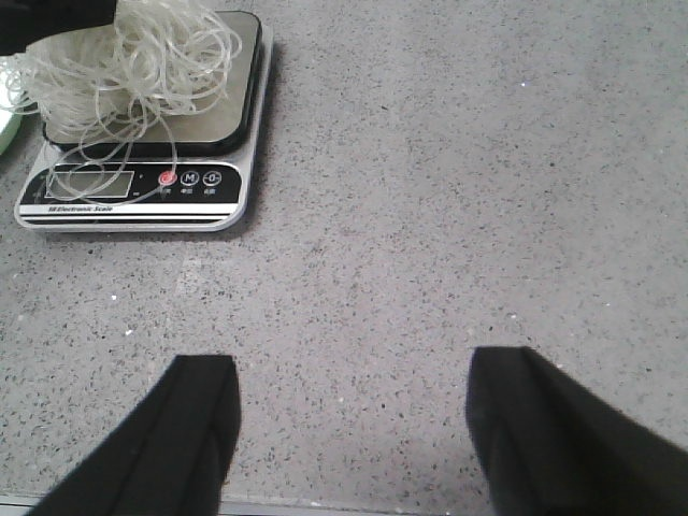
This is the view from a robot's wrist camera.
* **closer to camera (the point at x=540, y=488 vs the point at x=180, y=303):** The point at x=540, y=488.
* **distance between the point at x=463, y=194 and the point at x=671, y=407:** 17 centimeters.
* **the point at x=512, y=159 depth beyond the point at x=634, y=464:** 30 centimeters.
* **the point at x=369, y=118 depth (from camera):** 40 centimeters.
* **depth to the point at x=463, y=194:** 35 centimeters.
